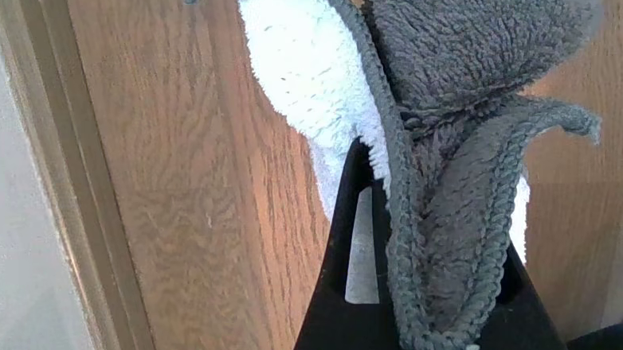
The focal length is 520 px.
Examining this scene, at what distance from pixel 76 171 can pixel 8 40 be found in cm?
12.3

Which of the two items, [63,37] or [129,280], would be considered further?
[129,280]

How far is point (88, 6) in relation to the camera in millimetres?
452

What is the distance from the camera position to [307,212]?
1.706 ft

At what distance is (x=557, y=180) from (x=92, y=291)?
452mm

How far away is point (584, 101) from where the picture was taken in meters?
0.431

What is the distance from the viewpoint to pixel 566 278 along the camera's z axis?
499 mm

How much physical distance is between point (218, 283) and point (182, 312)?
2.33 inches

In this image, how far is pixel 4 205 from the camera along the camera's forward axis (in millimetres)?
417

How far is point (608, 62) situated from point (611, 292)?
0.239 meters

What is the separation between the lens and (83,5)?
17.80 inches

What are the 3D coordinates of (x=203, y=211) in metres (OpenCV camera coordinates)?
(-0.106, 0.036, 0.531)

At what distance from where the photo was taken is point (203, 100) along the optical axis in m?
0.479

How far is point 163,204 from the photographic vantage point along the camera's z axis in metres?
0.533

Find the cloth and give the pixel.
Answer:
(457, 36)

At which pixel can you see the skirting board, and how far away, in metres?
(59, 141), 0.459 metres

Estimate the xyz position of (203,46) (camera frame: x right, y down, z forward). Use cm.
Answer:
(-9.2, -11.1, 45.8)
